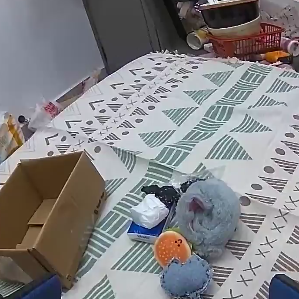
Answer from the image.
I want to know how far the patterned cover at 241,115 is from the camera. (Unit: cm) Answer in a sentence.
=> The camera is 60.9 centimetres from the patterned cover at 241,115.
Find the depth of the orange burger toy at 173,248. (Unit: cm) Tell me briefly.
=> Approximately 40.6 centimetres.
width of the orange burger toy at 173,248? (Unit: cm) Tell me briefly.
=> Probably around 4.8 centimetres.
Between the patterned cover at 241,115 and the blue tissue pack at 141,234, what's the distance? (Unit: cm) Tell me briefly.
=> Roughly 32.2 centimetres in a straight line.
